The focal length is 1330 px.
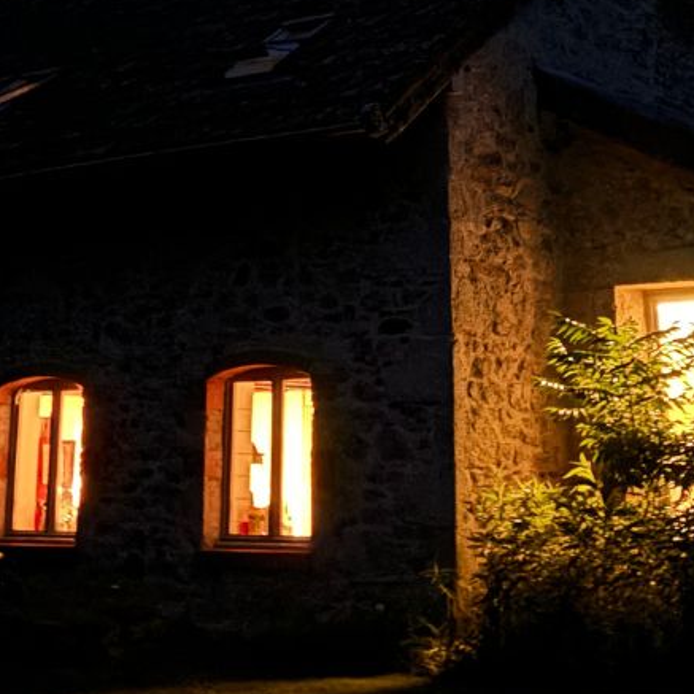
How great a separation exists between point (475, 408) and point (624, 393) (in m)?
1.10

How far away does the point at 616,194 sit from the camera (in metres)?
10.5

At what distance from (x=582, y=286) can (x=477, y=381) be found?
1.67 m

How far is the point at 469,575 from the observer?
9.25m

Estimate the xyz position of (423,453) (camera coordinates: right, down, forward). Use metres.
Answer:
(0.52, 0.72, 9.21)

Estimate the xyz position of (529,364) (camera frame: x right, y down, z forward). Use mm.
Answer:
(1396, 127, 10212)

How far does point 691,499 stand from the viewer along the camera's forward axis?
8.94m

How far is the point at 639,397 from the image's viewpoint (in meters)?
8.86

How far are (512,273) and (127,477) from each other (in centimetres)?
333

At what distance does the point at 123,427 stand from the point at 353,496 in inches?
81.3

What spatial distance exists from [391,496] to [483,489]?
2.12 feet

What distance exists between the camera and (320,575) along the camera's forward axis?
9540 mm

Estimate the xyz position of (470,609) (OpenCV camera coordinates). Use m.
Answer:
(0.83, 1.74, 9.11)

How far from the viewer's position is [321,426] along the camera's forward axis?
9.58 m

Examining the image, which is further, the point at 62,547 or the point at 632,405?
the point at 62,547

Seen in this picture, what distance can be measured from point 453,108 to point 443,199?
0.69 meters

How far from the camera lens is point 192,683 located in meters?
8.97

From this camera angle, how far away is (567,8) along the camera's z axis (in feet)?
36.3

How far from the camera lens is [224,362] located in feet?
32.7
